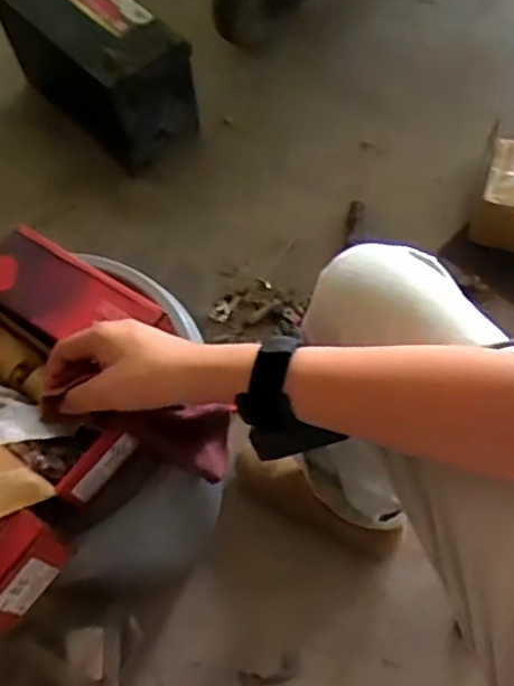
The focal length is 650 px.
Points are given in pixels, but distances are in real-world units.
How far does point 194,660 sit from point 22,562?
1.456 ft

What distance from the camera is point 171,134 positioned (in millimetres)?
1191

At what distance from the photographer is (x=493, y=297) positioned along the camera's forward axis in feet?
3.317

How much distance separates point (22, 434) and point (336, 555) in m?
0.495

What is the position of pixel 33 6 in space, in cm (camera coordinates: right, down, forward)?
(-37.2, -56.1, 106.6)

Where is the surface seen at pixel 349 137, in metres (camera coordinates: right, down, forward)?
(0.181, -0.402, 1.253)

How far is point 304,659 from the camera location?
0.814 metres

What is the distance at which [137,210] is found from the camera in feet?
3.625

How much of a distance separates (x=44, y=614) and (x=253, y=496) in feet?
0.940

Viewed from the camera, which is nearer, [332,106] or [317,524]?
[317,524]

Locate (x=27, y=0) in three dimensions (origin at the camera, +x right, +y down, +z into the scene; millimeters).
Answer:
(-380, -567, 1061)

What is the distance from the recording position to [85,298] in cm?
55.0

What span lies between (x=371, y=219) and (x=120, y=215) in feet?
1.419

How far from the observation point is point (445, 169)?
43.28 inches

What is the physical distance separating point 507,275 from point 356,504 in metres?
0.563

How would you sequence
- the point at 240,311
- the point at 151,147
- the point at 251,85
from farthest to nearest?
the point at 251,85
the point at 151,147
the point at 240,311

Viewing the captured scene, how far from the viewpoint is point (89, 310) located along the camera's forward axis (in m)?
0.544

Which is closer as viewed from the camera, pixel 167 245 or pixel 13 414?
pixel 13 414

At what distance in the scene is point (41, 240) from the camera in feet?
1.908

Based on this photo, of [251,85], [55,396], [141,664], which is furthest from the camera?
[251,85]

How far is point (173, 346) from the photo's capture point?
0.434 m

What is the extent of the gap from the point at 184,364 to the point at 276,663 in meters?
0.560

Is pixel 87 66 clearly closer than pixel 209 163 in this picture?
Yes
